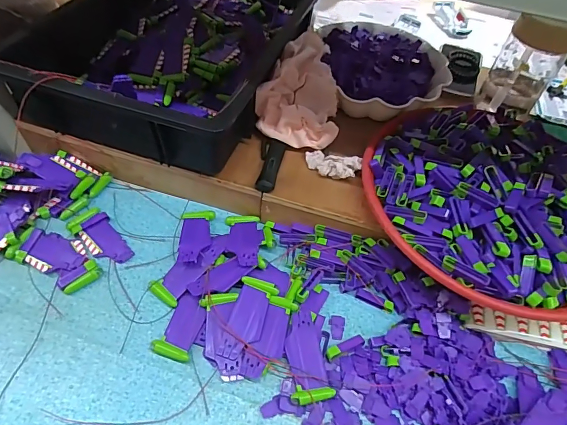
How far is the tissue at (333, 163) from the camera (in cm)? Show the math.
Edge pixels: (305, 160), (361, 168)
Physical size ≈ 7.3 cm
Size in pixels = √((361 − 305)² + (168 − 160)²) = 57 px
Focal length ≈ 380 px
Distance from the camera = focal length × physical size / size in pixels = 380 × 7.3 / 57 = 48.7 cm
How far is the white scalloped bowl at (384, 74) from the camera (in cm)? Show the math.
Edge pixels: (324, 61), (448, 61)
Physical size ≈ 19.0 cm
Size in pixels = 448 − 324 = 124 px
Distance from the camera = focal length × physical size / size in pixels = 380 × 19.0 / 124 = 58.2 cm
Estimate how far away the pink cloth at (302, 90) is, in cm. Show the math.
Edge pixels: (309, 29), (309, 147)
Physical size ≈ 16.2 cm
Size in pixels = 147 − 29 = 118 px
Distance from the camera = focal length × physical size / size in pixels = 380 × 16.2 / 118 = 52.2 cm
